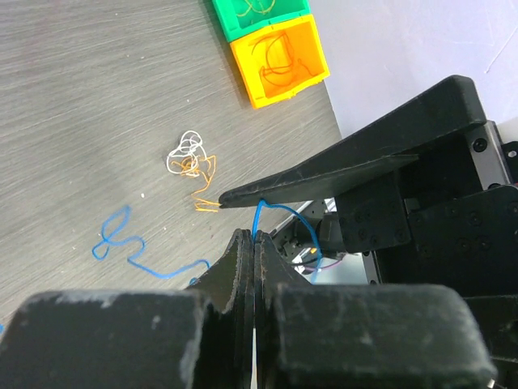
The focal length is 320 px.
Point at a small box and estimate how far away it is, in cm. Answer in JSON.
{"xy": [281, 60], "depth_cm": 65.1}
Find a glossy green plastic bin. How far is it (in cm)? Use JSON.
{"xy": [239, 15], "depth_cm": 58.3}
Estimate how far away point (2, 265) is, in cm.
36.3
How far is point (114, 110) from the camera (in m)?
0.445
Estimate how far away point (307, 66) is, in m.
0.651
